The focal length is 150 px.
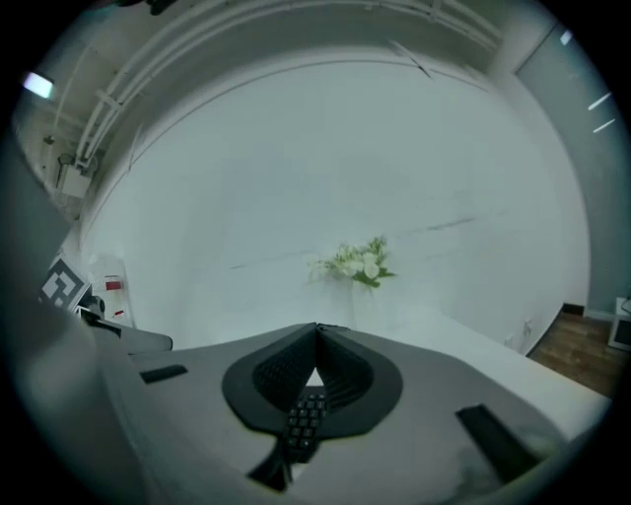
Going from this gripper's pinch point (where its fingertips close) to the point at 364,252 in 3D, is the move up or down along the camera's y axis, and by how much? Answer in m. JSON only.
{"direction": "up", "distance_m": 0.047}

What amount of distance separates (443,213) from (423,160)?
0.747ft

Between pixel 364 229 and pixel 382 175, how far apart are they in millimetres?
217

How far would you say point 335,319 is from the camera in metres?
0.47

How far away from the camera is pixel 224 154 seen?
54.1 cm

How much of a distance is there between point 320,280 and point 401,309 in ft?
0.98

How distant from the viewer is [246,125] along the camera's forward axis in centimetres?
53.7

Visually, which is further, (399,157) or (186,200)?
(186,200)

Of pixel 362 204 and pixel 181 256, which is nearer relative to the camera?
pixel 362 204

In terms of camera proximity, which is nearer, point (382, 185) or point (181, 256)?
point (382, 185)

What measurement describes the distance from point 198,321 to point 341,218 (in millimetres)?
746

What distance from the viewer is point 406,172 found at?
0.47m

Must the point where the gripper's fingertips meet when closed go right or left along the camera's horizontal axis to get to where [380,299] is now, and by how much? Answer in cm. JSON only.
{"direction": "right", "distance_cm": 21.9}

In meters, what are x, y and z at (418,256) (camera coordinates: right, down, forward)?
(0.352, 0.022, 0.455)

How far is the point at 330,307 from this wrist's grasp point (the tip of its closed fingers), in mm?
398

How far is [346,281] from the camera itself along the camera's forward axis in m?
0.47

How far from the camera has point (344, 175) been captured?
49.0 centimetres

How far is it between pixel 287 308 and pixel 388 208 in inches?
19.35

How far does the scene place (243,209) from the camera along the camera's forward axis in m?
0.52

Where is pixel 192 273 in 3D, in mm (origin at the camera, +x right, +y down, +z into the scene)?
(-541, 101, 539)

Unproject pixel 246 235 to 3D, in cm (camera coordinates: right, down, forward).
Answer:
(-25.5, -5.7, 51.6)

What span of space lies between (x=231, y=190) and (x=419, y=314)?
85.5 cm

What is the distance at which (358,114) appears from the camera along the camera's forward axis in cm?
49.3

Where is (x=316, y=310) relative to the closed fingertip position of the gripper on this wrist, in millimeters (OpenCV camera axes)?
(9, 148, 375)

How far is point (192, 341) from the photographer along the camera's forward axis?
0.53m
